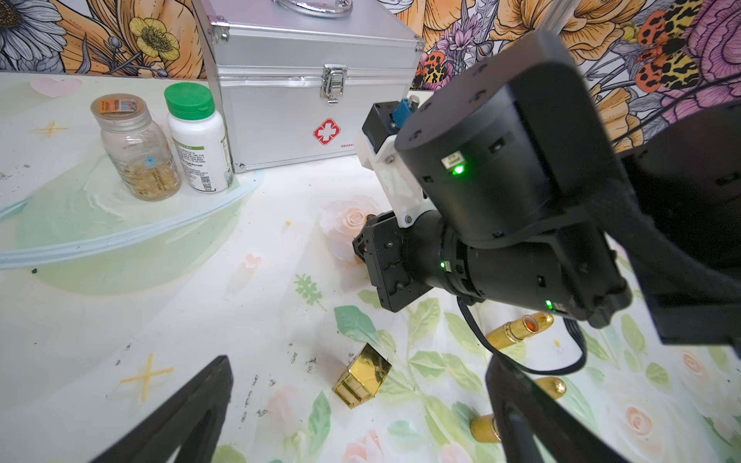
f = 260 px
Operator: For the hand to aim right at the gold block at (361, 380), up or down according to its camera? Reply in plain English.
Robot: Go down to aim at the gold block at (361, 380).
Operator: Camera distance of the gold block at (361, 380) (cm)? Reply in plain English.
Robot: Around 17.1 centimeters.
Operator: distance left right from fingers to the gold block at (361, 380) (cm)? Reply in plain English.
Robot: Estimate: 0.1 centimeters left.
